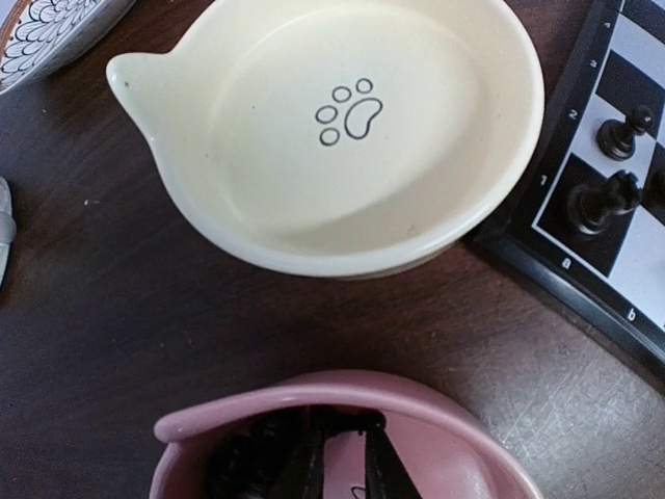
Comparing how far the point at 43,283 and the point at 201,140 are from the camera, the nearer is the point at 201,140.
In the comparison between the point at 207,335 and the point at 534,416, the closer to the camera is the point at 534,416.
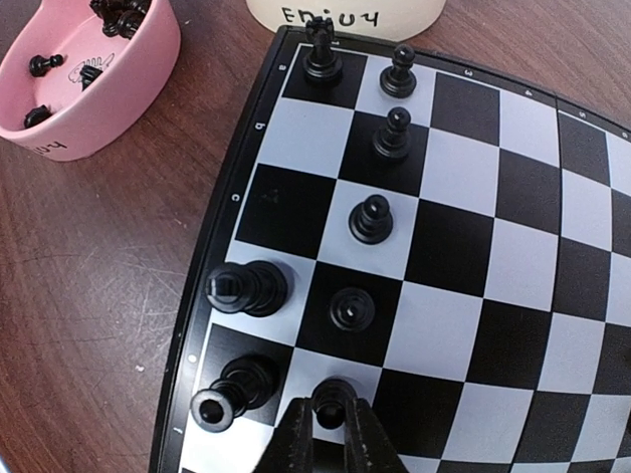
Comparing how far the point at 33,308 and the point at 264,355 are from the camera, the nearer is the point at 264,355.
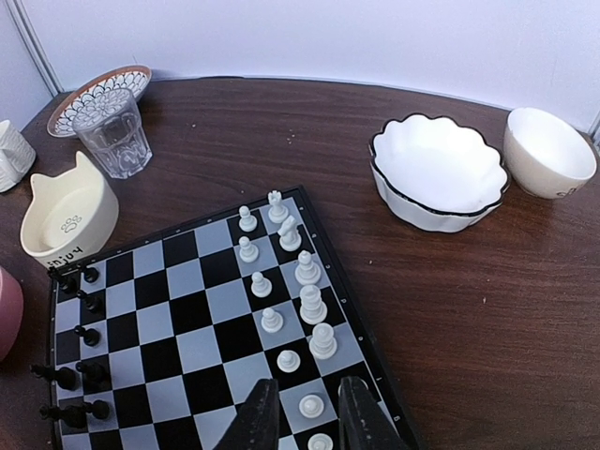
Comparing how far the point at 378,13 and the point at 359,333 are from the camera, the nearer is the point at 359,333.
